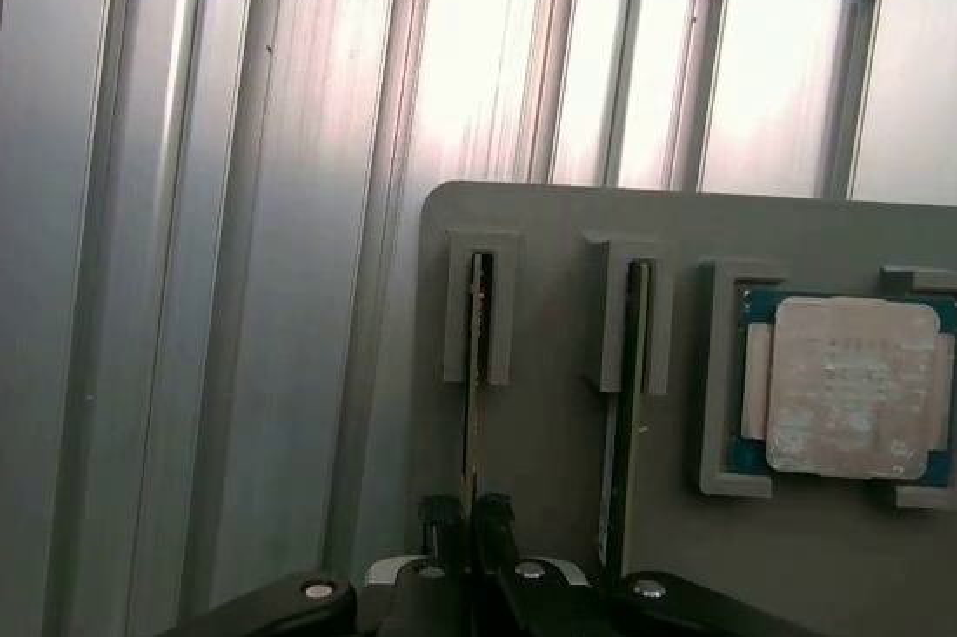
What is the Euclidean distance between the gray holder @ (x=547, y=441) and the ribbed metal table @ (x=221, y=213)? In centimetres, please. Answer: 10.8 cm
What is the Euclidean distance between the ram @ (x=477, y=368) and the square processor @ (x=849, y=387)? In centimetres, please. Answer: 9.0 cm
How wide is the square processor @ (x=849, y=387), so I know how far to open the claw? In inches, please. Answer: 1.9 in
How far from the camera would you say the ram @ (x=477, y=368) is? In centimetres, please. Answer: 16.2 cm
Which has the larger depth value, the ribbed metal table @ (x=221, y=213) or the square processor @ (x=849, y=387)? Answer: the ribbed metal table
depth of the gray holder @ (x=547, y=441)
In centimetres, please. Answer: 17.8 cm
